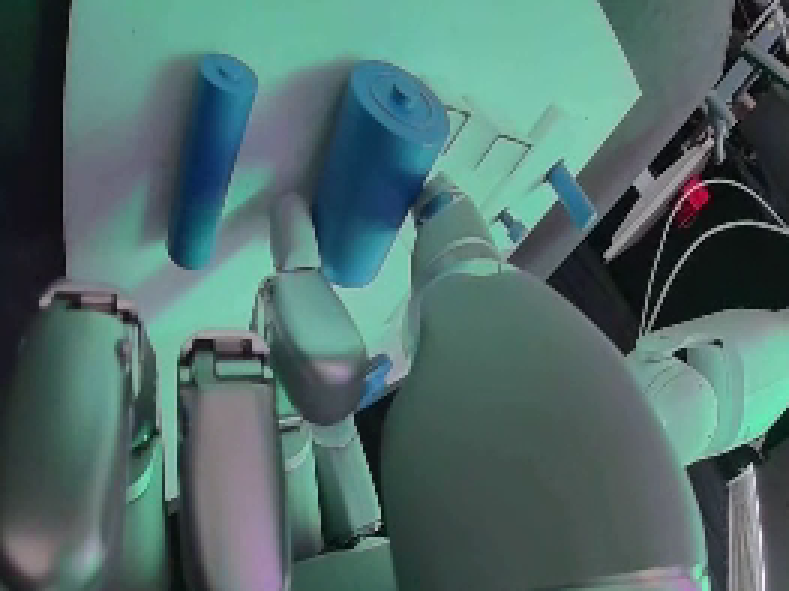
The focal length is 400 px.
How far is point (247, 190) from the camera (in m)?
0.13
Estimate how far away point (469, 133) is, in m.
0.15
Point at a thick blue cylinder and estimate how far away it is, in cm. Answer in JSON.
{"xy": [373, 172], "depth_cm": 11.2}
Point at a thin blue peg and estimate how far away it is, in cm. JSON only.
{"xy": [205, 160], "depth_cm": 8.7}
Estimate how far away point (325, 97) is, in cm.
11.7
